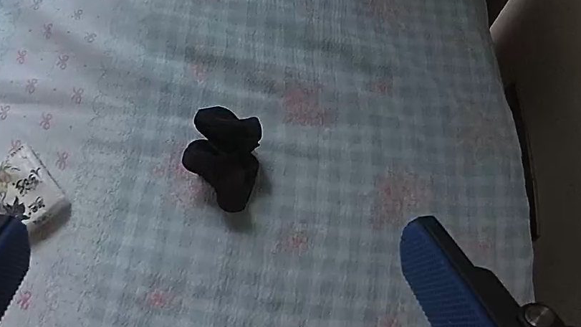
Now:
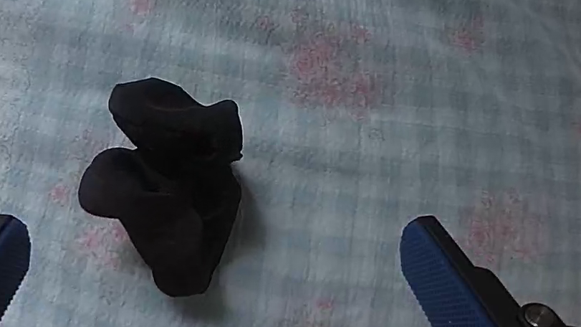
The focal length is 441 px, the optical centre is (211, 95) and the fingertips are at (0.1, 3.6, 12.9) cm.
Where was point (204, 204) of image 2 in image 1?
[243, 164]
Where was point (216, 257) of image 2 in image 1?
[249, 191]
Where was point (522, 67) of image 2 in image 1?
[417, 102]
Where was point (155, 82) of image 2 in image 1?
[219, 108]
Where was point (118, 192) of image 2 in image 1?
[203, 157]
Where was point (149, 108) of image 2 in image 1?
[217, 120]
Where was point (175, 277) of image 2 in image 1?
[230, 199]
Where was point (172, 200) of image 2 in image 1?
[228, 161]
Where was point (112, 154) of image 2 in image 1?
[197, 142]
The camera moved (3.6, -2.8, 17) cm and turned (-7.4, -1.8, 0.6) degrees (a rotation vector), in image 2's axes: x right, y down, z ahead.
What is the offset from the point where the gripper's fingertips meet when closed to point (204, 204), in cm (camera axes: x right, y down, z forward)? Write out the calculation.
Same point in image 1: (243, 164)
Lens distortion: small
With the camera's turn undone = (243, 164) rotated by (7.4, 1.8, -0.6) degrees = (257, 106)
Disparity in y = 106 - 204 = -98 px
Pixels from centre = 106 - 95 = 11 px
Depth = (focal length · move down - pixels from centre · move ahead) / disparity = (441 · (-2.8) - 11 · 17) / (-98) = (-1234.8 - 187) / (-98) = -1421.8 / (-98) = 14.5 cm
Right of the camera = (x - centre x) · depth / focal length = (204 - 211) · 14.5 / 441 = -0.2 cm
Down from the camera = (y - centre y) · depth / focal length = (204 - 95) · 14.5 / 441 = 3.6 cm
Offset = (right, down, depth) - fingertips = (-0.2, 3.6, 14.5) - (0.1, 3.6, 12.9) = (-0.3, 0.0, 1.6) cm
Between the fingers? no
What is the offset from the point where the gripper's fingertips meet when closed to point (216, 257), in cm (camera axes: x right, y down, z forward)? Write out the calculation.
Same point in image 1: (249, 191)
Lens distortion: small
With the camera's turn undone = (249, 191) rotated by (7.4, 1.8, -0.6) degrees = (263, 132)
Disparity in y = 132 - 257 = -125 px
Pixels from centre = 132 - 95 = 37 px
Depth = (focal length · move down - pixels from centre · move ahead) / disparity = (441 · (-2.8) - 37 · 17) / (-125) = (-1234.8 - 629) / (-125) = -1863.8 / (-125) = 14.9 cm
Right of the camera ≈ 0.2 cm
Down from the camera ≈ 5.7 cm
Offset = (right, down, depth) - fingertips = (0.2, 5.7, 14.9) - (0.1, 3.6, 12.9) = (0.1, 2.1, 2.0) cm
Between the fingers? no
